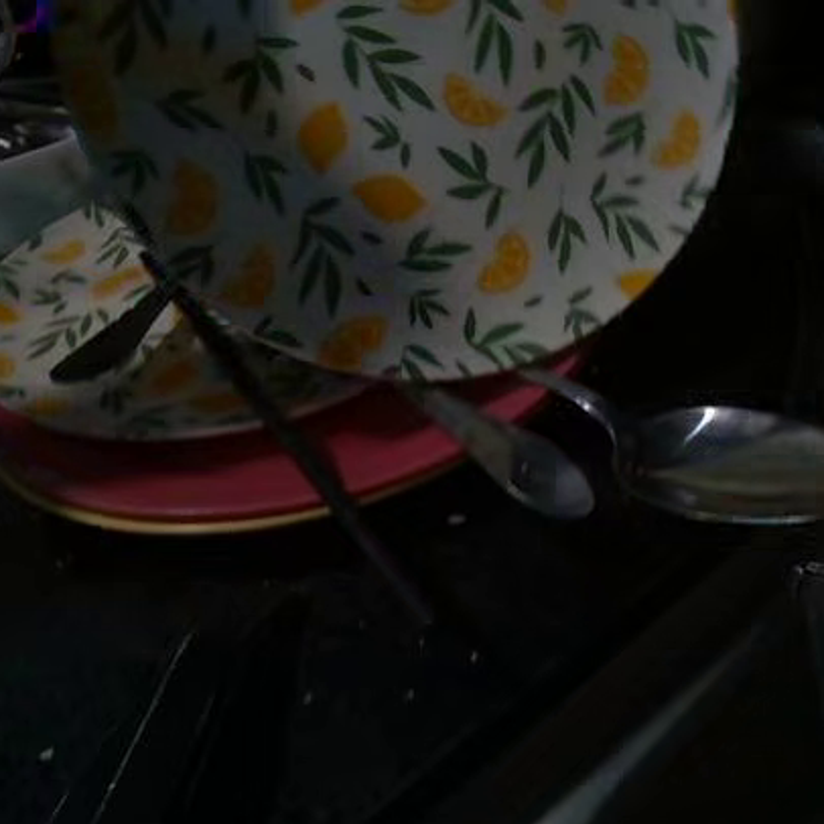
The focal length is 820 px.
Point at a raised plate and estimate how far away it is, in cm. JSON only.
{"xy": [431, 183], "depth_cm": 24.3}
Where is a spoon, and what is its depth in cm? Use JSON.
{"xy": [745, 463], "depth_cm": 20.2}
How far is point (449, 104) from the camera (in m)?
0.241
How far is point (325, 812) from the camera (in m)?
0.163
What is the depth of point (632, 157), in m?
0.255
